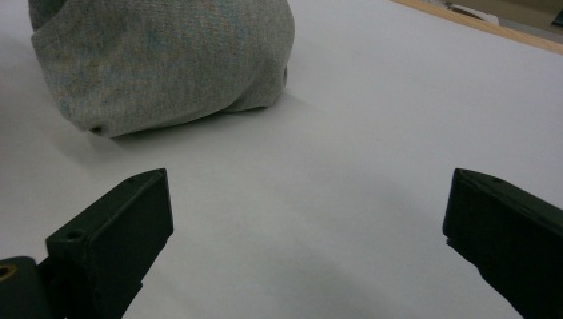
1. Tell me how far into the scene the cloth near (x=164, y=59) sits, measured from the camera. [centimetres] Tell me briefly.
Looks like 15.1 cm.
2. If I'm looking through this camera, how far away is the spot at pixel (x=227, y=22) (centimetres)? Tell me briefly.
The depth is 15.5 cm.
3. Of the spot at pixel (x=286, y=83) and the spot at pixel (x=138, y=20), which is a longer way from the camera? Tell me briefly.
That's the spot at pixel (x=286, y=83).
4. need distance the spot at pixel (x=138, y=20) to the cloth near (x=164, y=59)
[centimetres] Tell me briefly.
roughly 2.1 cm
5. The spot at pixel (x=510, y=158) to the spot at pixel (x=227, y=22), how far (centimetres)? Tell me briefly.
Around 20.1 cm.
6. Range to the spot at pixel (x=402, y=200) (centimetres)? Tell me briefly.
Roughly 16.5 cm.
